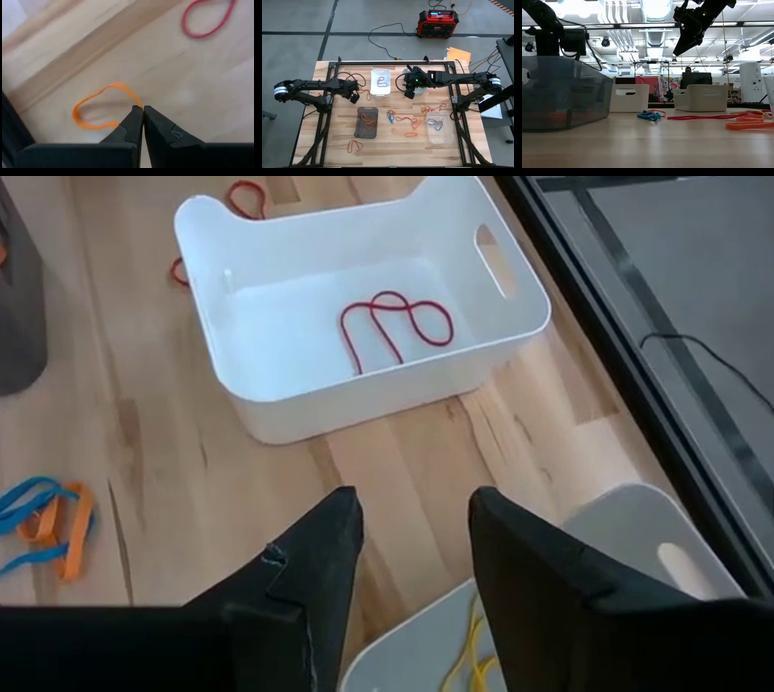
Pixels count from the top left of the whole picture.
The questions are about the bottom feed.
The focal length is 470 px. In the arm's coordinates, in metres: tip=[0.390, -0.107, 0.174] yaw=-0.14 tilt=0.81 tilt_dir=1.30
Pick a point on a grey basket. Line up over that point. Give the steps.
Grey basket: at (636, 542)
Spot straight below the gripper: (355, 596)
Gap right in the image ≈ 0.156 m
Gap up in the image ≈ 0.026 m
Image right, in the arm's axes = (cos(yaw), sin(yaw)) = (cos(-0.14), sin(-0.14)) = (0.990, -0.140)
Image up, in the arm's axes = (-sin(yaw), cos(yaw)) = (0.140, 0.990)
Move = gap right × image right + gap up × image up = 0.156 × (0.990, -0.140) + 0.026 × (0.140, 0.990) = (0.158, 0.004) m
Target = tip + move = (0.390, -0.107) + (0.158, 0.004) = (0.548, -0.103) m
Length of the move = √(0.158² + 0.004²) = 0.158 m
Lined up before the move (within 0.02 m)? 0.158 ≥ 0.02, so no
